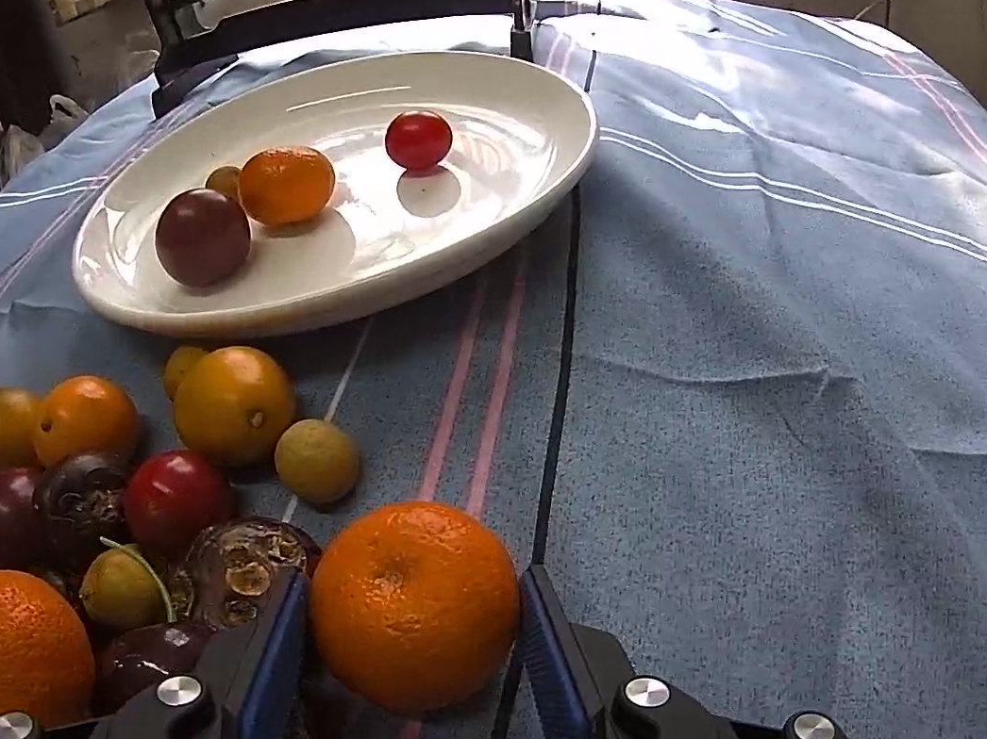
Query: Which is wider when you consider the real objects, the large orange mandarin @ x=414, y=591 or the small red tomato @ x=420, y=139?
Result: The large orange mandarin
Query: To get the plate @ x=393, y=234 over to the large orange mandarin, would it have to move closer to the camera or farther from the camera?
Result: Closer
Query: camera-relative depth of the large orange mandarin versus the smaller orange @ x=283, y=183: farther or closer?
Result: Closer
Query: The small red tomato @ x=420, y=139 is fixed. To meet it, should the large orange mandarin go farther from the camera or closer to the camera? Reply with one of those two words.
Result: Farther
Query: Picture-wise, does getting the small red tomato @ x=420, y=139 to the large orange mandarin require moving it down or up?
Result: Down
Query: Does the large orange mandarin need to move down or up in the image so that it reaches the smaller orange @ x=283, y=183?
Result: Up
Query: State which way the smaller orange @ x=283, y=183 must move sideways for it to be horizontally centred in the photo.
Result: Right
